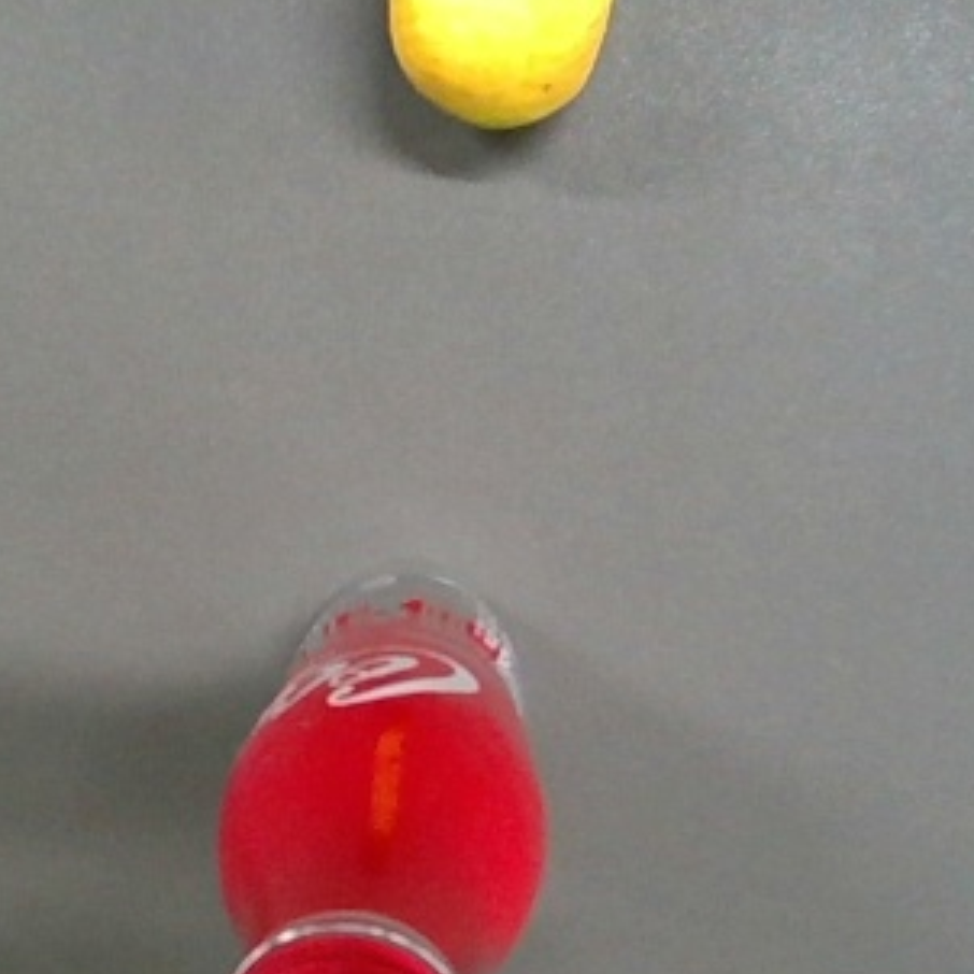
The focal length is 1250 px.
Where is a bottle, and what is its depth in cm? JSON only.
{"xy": [382, 804], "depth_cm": 16.0}
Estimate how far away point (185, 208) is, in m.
0.28
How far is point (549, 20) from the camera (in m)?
0.23
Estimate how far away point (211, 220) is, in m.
0.28
